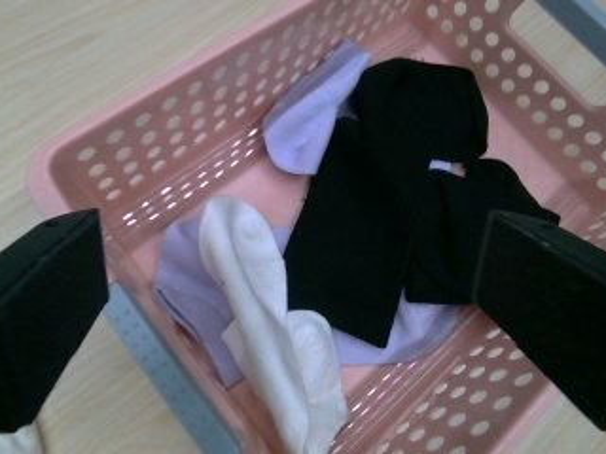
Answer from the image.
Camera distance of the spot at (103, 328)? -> 22.2cm
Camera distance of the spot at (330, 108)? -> 26.2cm
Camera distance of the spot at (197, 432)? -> 14.4cm
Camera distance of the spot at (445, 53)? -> 31.6cm
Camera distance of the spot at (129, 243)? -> 23.4cm
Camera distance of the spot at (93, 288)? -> 8.4cm
